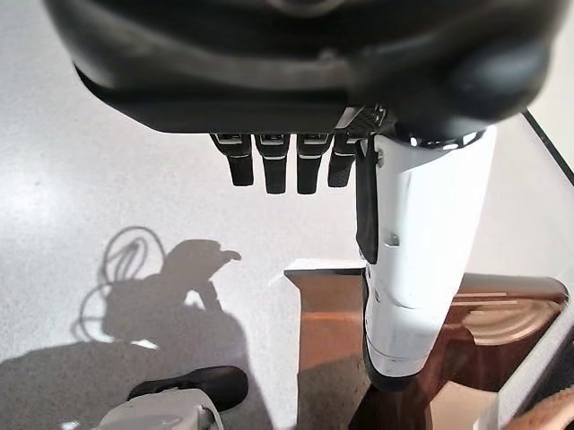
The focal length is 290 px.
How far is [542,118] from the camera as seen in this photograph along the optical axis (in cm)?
134.4

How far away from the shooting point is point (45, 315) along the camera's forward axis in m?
0.43

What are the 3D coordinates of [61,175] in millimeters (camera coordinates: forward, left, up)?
(503, 402, 62)

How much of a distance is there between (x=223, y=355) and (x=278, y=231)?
10.00 inches

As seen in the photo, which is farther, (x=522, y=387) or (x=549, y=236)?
(x=549, y=236)

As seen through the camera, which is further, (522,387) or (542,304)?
(522,387)

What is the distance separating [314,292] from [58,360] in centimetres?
42.5

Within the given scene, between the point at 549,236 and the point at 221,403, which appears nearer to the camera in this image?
the point at 221,403

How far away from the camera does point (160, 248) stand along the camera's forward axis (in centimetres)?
52.0

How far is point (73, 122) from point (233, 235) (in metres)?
0.36

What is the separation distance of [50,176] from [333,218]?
55.2cm

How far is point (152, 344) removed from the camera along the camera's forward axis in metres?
0.47

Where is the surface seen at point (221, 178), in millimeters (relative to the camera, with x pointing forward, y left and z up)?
(616, 155, 69)

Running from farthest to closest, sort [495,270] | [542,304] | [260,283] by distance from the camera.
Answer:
[495,270]
[260,283]
[542,304]

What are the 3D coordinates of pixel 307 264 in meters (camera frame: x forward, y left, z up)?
(0.626, -0.028, -0.116)

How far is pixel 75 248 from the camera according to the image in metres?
0.47

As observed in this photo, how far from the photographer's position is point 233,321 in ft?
1.72

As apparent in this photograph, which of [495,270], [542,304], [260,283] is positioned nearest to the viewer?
[542,304]

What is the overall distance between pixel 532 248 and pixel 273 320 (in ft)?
3.25

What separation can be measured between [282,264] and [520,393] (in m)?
0.70

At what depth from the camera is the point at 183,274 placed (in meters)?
0.52

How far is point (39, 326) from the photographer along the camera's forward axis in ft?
1.38

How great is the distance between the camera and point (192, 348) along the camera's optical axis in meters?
0.48
